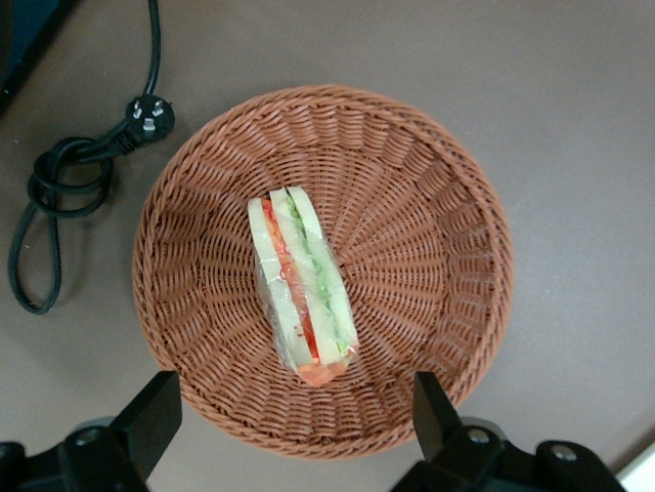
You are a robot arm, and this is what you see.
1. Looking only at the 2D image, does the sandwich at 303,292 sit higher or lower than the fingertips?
higher
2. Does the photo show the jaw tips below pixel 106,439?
no
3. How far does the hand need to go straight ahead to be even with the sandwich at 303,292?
about 9.9 centimeters
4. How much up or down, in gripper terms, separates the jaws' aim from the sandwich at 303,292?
0.9 centimeters up
